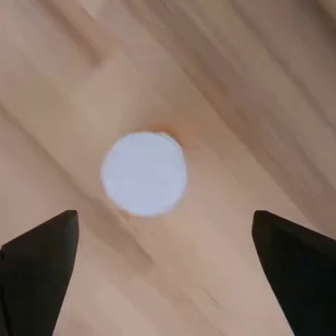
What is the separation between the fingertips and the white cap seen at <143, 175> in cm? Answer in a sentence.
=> It's 4.9 centimetres.
